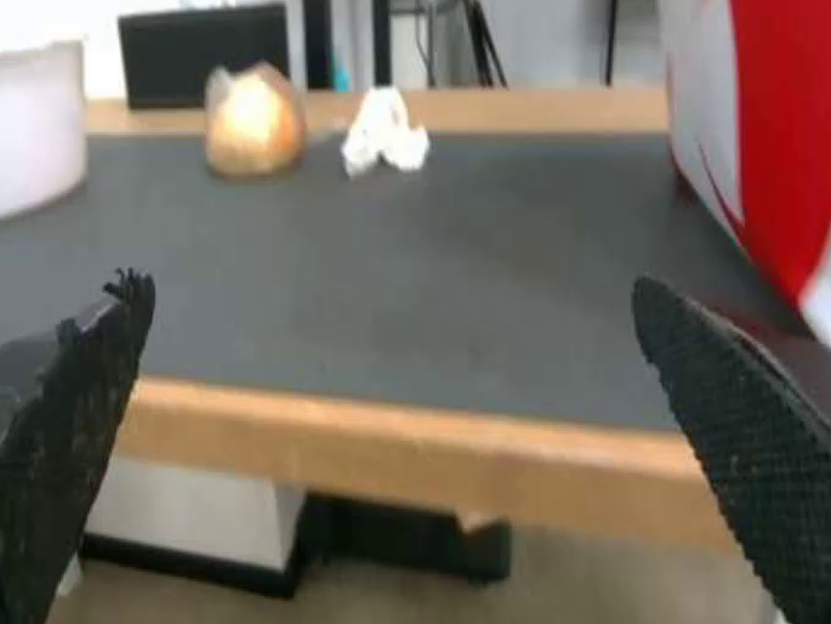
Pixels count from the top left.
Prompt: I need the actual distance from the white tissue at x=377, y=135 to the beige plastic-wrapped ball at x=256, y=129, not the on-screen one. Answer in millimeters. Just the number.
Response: 99

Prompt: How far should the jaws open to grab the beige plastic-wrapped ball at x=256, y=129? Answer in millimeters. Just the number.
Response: 79

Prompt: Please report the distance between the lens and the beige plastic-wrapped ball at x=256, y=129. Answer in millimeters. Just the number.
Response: 474

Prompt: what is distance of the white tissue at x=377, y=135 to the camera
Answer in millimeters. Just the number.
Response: 488

